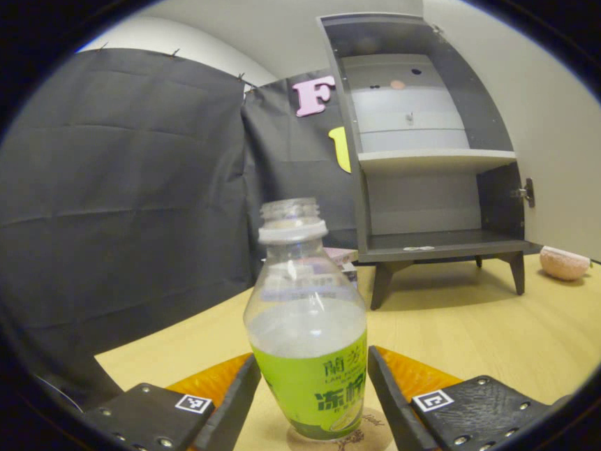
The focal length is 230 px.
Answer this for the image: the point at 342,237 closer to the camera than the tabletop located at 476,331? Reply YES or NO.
NO.
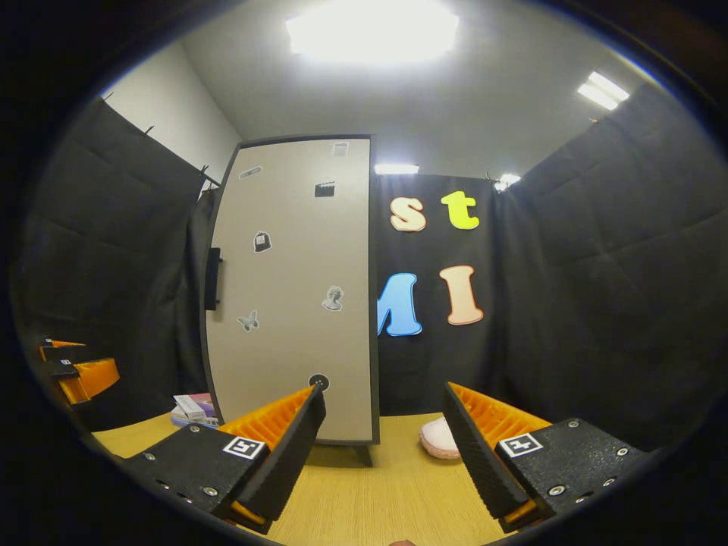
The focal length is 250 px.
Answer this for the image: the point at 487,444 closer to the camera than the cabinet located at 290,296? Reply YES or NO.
YES.
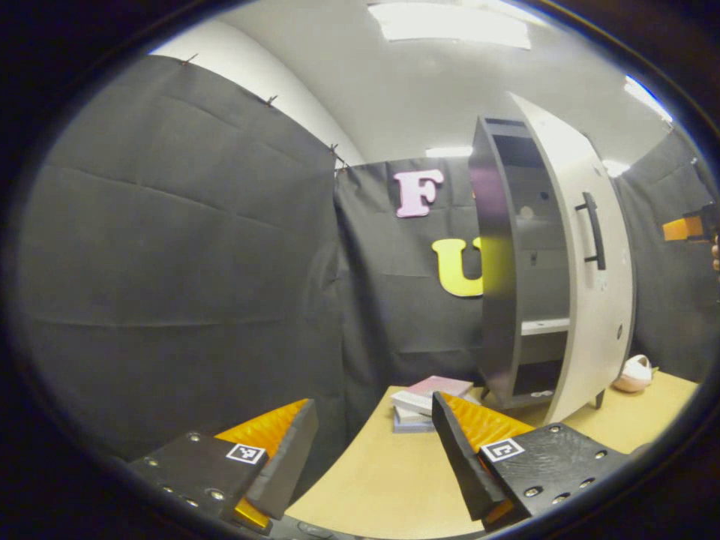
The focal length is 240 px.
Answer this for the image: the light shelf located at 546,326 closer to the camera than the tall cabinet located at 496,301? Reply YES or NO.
YES.
